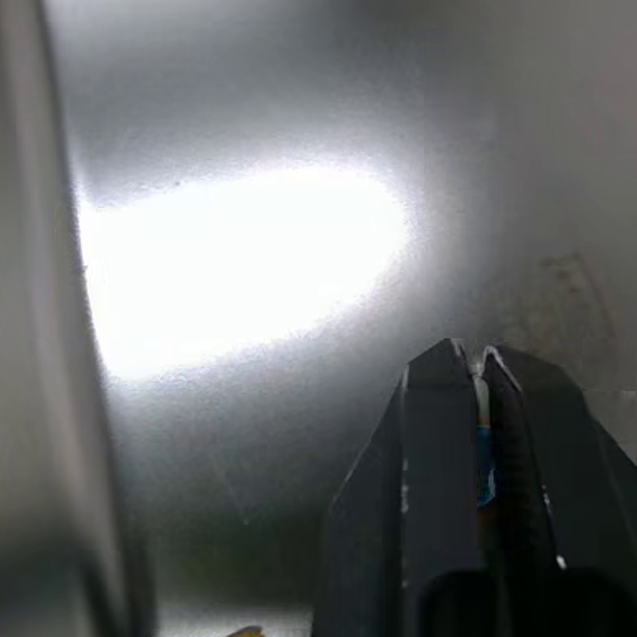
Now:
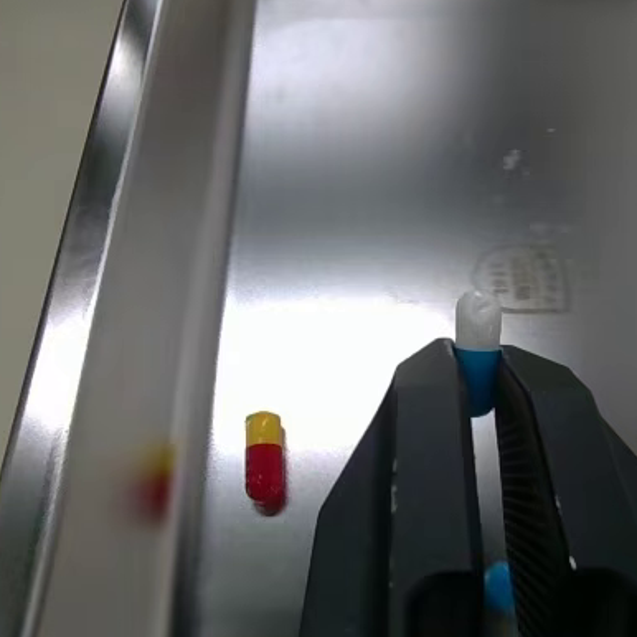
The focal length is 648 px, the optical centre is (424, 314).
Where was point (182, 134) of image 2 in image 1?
out of view
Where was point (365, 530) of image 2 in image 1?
on the gripper
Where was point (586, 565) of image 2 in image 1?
on the gripper
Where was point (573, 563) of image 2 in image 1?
on the gripper
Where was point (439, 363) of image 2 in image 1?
on the gripper
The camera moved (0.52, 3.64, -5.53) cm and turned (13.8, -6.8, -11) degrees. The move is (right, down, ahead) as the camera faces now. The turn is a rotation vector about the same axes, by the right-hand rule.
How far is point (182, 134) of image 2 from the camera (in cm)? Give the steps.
In image 1: out of view, so can't triangulate
Depth ≈ 16.7 cm
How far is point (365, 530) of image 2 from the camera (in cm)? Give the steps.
In image 1: it moves with the camera, so can't triangulate
Depth ≈ 6.3 cm
